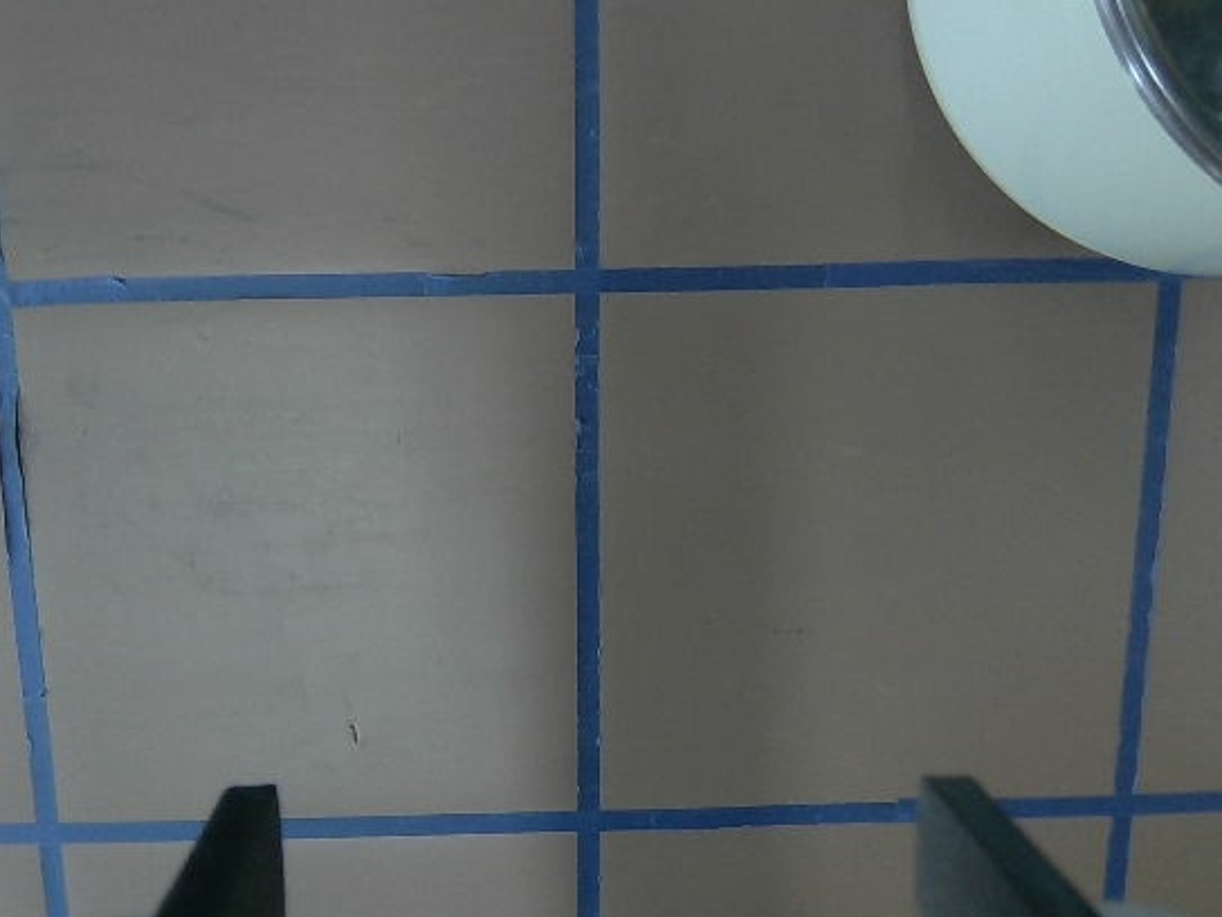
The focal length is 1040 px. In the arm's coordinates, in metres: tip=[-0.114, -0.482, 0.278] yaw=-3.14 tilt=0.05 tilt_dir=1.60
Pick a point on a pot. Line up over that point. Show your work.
Pot: at (1065, 5)
Where the gripper would land: (538, 466)
Offset right in the picture ~ 0.144 m
Offset up in the picture ~ 0.154 m
Picture right, in the arm's axes = (cos(yaw), sin(yaw)) = (cos(-3.14), sin(-3.14)) = (-1.000, -0.002)
Picture up, in the arm's axes = (-sin(yaw), cos(yaw)) = (0.002, -1.000)
Move = offset right * picture right + offset up * picture up = 0.144 * (-1.000, -0.002) + 0.154 * (0.002, -1.000) = (-0.144, -0.154) m
New position = tip + move = (-0.114, -0.482) + (-0.144, -0.154) = (-0.258, -0.636) m
Distance to move = sqrt((-0.144)**2 + (-0.154)**2) = 0.211 m
Already lined up (within 0.02 m)? 0.211 >= 0.02, so no
